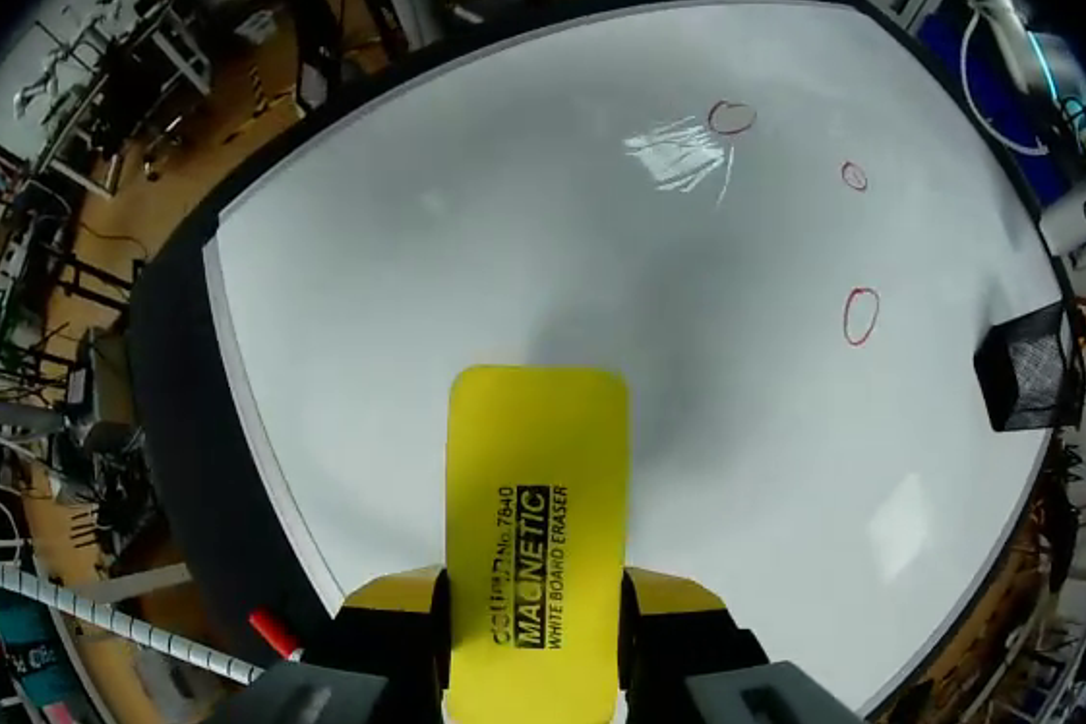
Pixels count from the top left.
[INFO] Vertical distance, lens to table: 0.196 meters
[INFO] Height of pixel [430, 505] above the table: 0.000 meters
